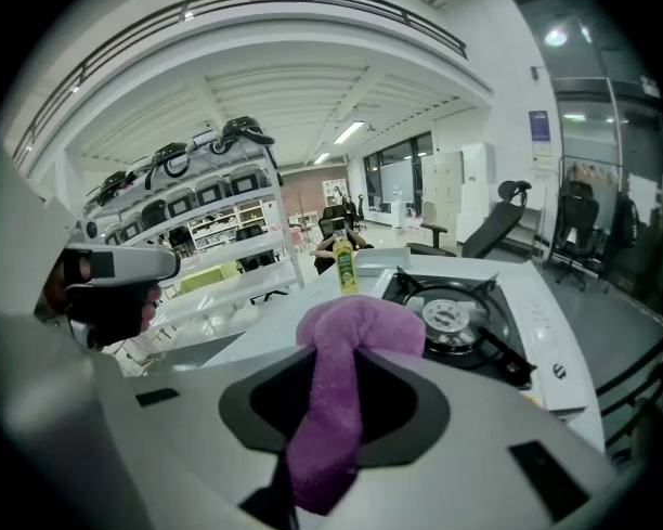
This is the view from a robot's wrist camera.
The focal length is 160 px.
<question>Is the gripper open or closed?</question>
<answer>Closed on the purple cloth</answer>
<question>Which is nearer in depth, point x=207, y=194 or the portable stove located at x=467, y=314?</question>
<answer>portable stove located at x=467, y=314</answer>
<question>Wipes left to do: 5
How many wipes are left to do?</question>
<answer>5 wipes</answer>
<question>At what distance from the camera does the purple cloth located at x=348, y=339 appear in centimeters? Roughly is fine. Just the number.</question>
<answer>10</answer>
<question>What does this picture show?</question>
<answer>A gripper holds a purple cloth over a white surface beside a gas stove and a bottle with a yellow-green look, in a large room with shelves and office chairs.</answer>
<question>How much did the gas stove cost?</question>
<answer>The photo doesn't show its price, so I can't tell.</answer>
